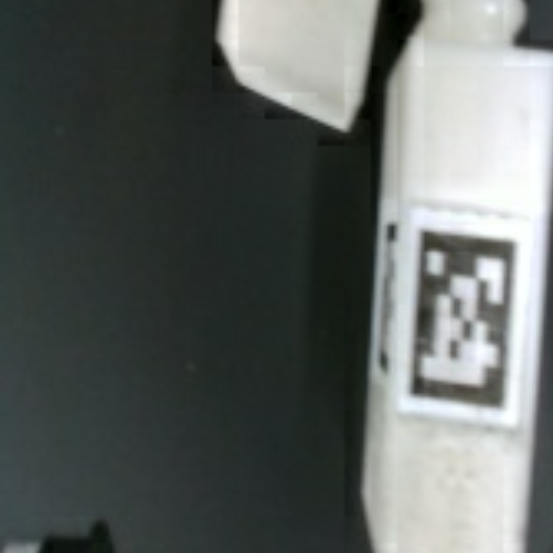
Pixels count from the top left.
Is the spot at pixel column 150, row 504 less than 77 millimeters away from where the picture was taken?
No
Distance of the spot at pixel column 551, row 461 from the lens?
In camera coordinates, the spot at pixel column 551, row 461 has a depth of 135 millimeters.
Does the spot at pixel column 491, row 326 appear closer to the camera than the spot at pixel column 48, row 34 in this picture?
Yes
What distance is there between the spot at pixel column 518, row 445 and the spot at pixel column 551, row 461?
The actual distance between the spot at pixel column 518, row 445 and the spot at pixel column 551, row 461 is close to 38 millimeters.
Depth comparison between the spot at pixel column 518, row 445 and the spot at pixel column 38, row 177: which is farther?
Of the two, the spot at pixel column 518, row 445 and the spot at pixel column 38, row 177, the farther is the spot at pixel column 38, row 177.
what is distance between the spot at pixel column 491, row 326 and the spot at pixel column 150, row 504
Measured in 3D, the distance from the spot at pixel column 491, row 326 to the spot at pixel column 150, row 504 is 90 millimeters.
how far is the spot at pixel column 276, row 157 from the spot at pixel column 48, row 34 in real life
The distance separating the spot at pixel column 48, row 34 and the spot at pixel column 276, row 157 is roughly 62 millimeters.
Quick one: depth of the spot at pixel column 276, row 157?
By my estimate, the spot at pixel column 276, row 157 is 138 millimeters from the camera.
